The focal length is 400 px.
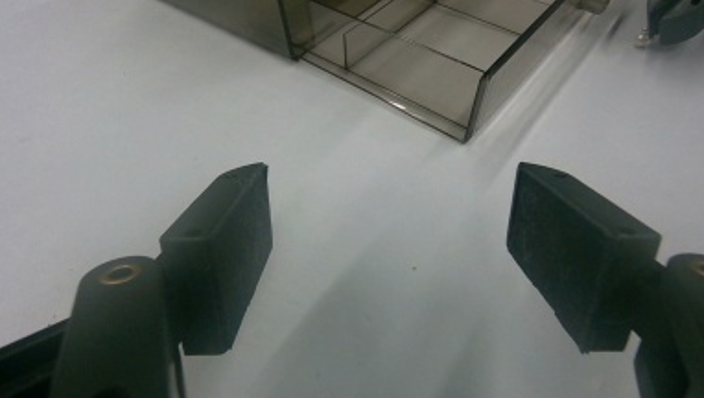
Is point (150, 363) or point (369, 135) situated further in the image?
point (369, 135)

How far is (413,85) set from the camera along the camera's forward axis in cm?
16.0

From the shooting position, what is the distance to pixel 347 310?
11.7cm

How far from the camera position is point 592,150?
0.147 metres

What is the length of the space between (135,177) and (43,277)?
0.044m

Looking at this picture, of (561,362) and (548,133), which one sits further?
(548,133)

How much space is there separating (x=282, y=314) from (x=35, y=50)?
8.36 inches

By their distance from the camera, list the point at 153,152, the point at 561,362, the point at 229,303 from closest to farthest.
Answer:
the point at 229,303
the point at 561,362
the point at 153,152

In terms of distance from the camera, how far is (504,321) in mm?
111

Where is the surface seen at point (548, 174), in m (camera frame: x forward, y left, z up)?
(0.087, -0.043, 0.005)

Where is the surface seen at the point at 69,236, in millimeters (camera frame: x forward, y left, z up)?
(141, 98, -13)

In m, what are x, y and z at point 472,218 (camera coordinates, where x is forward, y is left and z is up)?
(0.133, -0.041, -0.006)

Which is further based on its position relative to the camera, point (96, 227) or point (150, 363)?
point (96, 227)

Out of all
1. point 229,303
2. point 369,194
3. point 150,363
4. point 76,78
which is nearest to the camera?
point 150,363

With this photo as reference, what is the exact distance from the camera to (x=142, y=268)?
0.071m

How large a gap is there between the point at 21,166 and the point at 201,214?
13.6cm

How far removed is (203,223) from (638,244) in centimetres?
7.6

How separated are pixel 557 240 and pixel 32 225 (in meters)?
0.169

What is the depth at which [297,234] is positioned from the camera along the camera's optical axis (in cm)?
13.4

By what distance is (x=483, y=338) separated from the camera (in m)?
0.109

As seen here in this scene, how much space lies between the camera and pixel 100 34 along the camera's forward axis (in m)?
0.224

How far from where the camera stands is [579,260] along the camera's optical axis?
0.238 ft

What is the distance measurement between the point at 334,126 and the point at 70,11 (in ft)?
0.639
